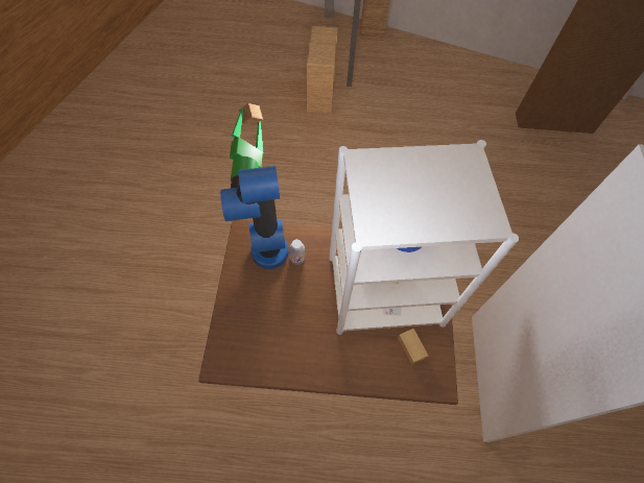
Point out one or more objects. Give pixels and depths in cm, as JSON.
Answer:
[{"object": "bottle", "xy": [296, 252], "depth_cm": 133.2}, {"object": "block", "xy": [412, 346], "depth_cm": 124.4}]

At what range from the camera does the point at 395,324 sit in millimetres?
1292

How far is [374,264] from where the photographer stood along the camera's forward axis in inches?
39.66

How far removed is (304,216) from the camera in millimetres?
2371

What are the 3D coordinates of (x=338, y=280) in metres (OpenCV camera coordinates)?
(0.052, 0.119, 1.357)

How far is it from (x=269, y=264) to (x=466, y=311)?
119.0 centimetres

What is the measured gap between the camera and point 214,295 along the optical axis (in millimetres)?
2136

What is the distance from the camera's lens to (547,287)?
1.421 meters

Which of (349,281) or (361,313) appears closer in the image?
(349,281)

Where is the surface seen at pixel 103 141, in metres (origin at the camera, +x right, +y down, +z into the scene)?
(-1.289, -0.592, 2.588)

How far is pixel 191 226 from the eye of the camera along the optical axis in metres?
2.321

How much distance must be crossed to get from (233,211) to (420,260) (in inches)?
19.67

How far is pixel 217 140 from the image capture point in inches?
102.97

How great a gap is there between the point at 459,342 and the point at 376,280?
125.0 centimetres

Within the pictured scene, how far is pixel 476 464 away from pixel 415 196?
4.700 feet

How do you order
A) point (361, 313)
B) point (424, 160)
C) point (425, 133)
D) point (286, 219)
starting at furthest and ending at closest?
point (425, 133) > point (286, 219) > point (361, 313) > point (424, 160)

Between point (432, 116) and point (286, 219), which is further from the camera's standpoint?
point (432, 116)

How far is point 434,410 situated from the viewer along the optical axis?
6.256ft
